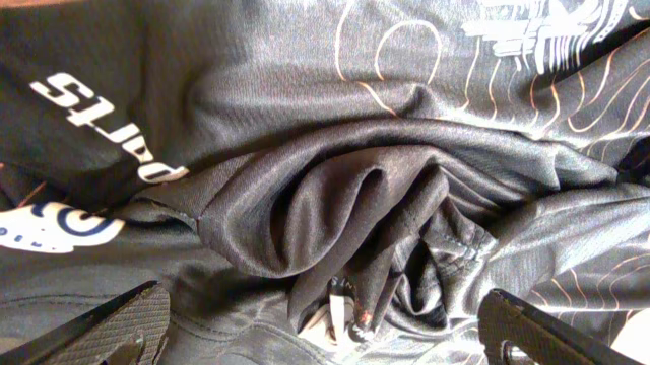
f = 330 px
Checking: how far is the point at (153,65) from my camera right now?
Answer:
approx. 0.087 m
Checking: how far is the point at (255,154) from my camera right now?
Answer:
approx. 0.089 m
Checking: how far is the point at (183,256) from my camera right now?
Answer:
approx. 0.119 m
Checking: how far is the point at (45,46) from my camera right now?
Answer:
approx. 0.078 m
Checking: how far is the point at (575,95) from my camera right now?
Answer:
approx. 0.128 m
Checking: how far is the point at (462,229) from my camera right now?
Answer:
approx. 0.112 m
